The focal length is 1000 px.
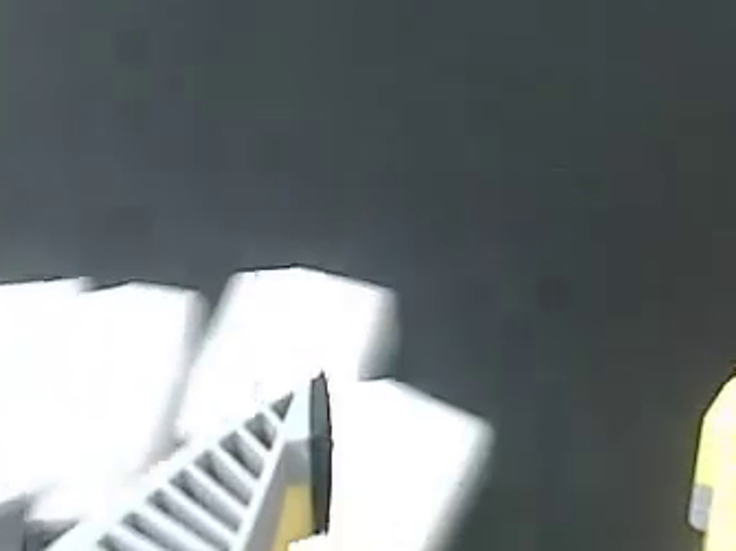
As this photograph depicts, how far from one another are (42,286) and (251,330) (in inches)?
2.61

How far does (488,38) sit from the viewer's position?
0.349 metres

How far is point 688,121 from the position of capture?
319mm

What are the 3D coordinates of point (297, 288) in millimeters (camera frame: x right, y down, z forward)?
(-18, 3, 255)

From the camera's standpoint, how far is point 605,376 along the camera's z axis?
0.258m

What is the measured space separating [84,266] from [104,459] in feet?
0.255

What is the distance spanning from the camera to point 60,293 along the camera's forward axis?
26.0 centimetres

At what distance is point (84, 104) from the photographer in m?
0.329

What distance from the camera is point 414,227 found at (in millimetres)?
292

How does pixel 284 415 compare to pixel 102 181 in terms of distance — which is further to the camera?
pixel 102 181

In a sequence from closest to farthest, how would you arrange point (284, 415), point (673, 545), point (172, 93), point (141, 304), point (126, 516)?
point (126, 516) < point (284, 415) < point (673, 545) < point (141, 304) < point (172, 93)

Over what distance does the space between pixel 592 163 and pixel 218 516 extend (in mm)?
228

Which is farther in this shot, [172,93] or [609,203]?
[172,93]

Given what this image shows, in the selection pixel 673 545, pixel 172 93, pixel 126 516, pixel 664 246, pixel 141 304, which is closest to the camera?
pixel 126 516

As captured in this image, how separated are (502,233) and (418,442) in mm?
87

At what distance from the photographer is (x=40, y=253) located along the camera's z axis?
28.8cm

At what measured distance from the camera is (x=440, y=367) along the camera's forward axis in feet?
0.855

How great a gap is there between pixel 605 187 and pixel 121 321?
14.8 centimetres

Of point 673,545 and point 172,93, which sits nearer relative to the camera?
point 673,545

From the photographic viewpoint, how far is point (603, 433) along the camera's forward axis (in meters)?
0.248

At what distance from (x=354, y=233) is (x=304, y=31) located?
0.324ft

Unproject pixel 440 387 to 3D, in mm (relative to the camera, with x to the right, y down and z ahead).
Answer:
(19, 29, 257)

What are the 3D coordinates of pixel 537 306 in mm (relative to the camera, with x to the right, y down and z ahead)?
(46, 8, 273)
